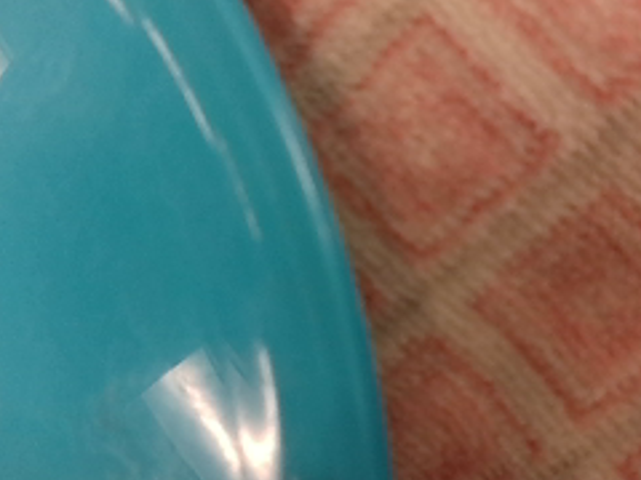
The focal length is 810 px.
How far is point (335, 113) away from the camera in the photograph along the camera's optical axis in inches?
3.05

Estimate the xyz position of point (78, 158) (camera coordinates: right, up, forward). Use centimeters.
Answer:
(-2.5, 0.8, 8.4)

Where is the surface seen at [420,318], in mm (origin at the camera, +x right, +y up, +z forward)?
(10, -8, 81)

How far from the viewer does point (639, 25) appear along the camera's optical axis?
66 mm

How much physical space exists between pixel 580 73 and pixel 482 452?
1.50 inches

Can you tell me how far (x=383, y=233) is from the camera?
0.079m

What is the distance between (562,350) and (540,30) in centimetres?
2.9

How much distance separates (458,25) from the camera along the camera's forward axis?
7.2cm

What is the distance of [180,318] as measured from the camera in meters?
0.084

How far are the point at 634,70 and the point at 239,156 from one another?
0.119ft

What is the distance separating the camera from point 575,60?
6.9 centimetres

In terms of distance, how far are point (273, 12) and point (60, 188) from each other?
2.9cm

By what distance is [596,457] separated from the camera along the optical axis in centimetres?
7.8

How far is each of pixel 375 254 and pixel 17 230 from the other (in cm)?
3.9

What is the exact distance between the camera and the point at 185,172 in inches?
3.18

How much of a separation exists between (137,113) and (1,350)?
0.032 m

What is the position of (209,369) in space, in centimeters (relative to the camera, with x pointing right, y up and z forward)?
(-1.1, -1.3, 8.4)

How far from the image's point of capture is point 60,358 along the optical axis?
8.9cm
